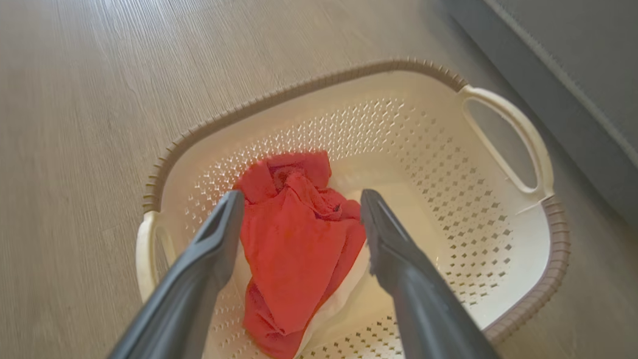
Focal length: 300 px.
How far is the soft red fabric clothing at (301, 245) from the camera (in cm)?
28.8
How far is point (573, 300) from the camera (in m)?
0.352
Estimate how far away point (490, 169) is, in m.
0.259
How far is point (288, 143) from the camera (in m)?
0.298
